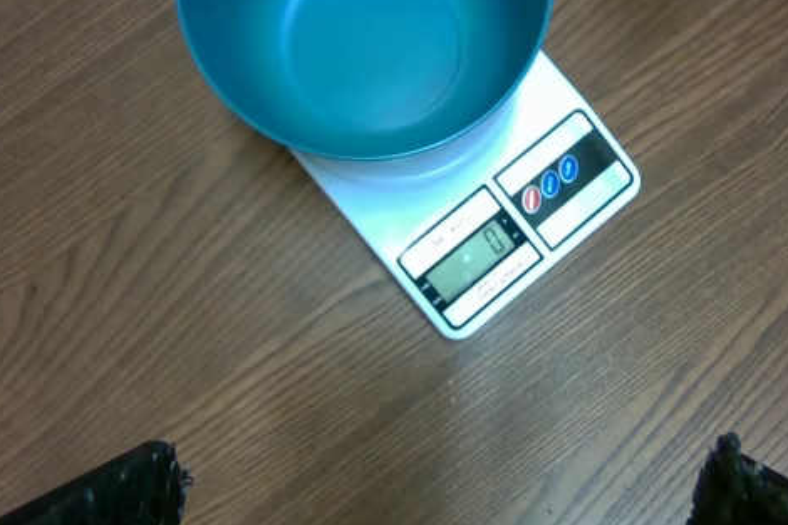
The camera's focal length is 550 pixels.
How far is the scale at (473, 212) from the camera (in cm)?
32.4
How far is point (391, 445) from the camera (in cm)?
32.3
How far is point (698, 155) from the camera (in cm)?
34.4
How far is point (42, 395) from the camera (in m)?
0.32
